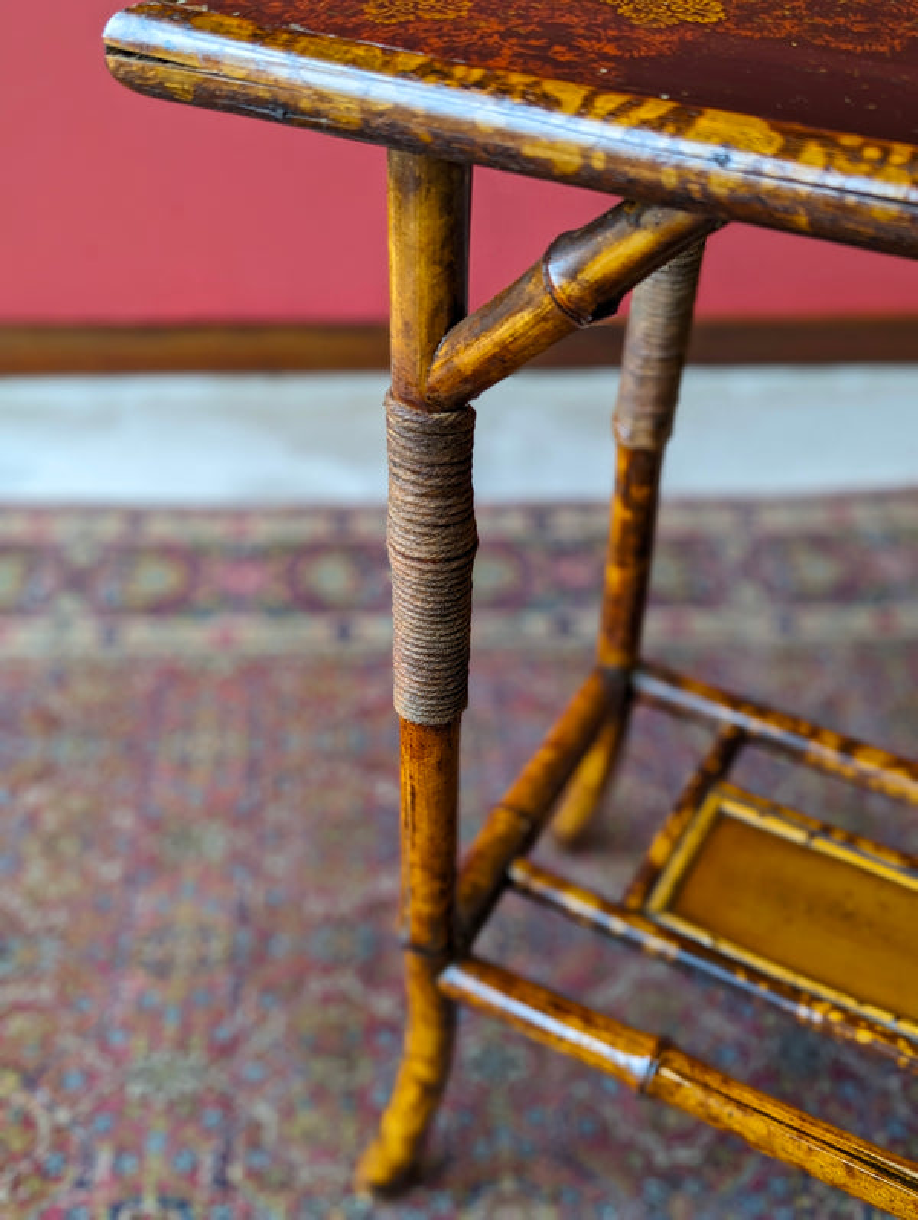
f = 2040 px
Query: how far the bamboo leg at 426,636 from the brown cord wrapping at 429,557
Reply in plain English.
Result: About 2.0 inches, straight-line.
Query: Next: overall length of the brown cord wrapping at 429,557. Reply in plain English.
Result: That's around 6.0 inches.
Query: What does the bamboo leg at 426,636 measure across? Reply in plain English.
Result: Looks like 1.4 inches.
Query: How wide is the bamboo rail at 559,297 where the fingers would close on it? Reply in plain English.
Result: I'd put it at 1.3 inches.
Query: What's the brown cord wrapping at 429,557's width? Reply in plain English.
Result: roughly 1.6 inches
